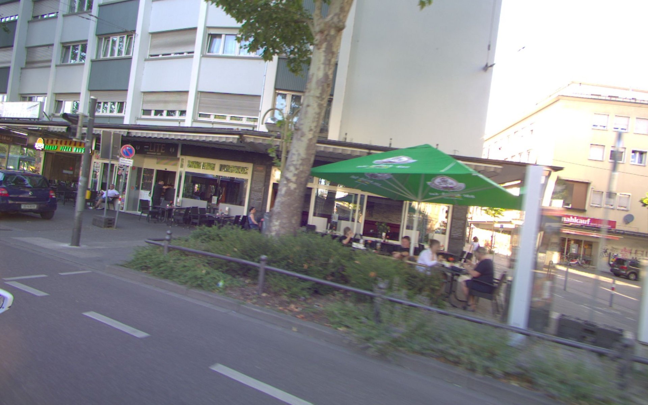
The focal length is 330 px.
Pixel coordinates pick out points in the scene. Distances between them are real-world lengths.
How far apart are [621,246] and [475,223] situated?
19.5 metres

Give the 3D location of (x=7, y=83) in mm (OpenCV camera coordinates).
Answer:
(-19380, -7511, 20279)

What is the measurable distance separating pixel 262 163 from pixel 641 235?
36182 millimetres

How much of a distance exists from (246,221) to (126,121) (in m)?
7.88

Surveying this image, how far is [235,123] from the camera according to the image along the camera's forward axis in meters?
14.6

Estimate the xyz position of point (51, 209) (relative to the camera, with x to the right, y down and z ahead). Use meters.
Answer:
(-9.00, -0.08, 10.95)

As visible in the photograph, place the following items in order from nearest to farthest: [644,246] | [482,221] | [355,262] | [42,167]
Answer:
[355,262], [42,167], [644,246], [482,221]

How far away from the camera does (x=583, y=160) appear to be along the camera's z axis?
32.6 metres

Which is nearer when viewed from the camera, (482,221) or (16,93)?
(16,93)

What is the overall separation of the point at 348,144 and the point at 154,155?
9982mm

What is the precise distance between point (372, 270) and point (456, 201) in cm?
503

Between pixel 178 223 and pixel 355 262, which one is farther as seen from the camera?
pixel 178 223

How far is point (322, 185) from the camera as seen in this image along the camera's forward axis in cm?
1389

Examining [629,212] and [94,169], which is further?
[629,212]

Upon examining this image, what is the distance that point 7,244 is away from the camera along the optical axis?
714 centimetres

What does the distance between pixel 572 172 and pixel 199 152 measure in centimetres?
3479

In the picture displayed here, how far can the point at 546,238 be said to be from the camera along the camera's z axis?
464 cm

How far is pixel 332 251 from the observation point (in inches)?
236

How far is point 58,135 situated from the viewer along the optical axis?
58.2 ft

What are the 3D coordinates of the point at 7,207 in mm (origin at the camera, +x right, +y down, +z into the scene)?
(-9477, -119, 9937)

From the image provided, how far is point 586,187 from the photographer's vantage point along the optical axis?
3232 centimetres

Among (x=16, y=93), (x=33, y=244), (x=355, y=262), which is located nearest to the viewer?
(x=355, y=262)

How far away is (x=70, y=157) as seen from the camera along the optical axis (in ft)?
63.1
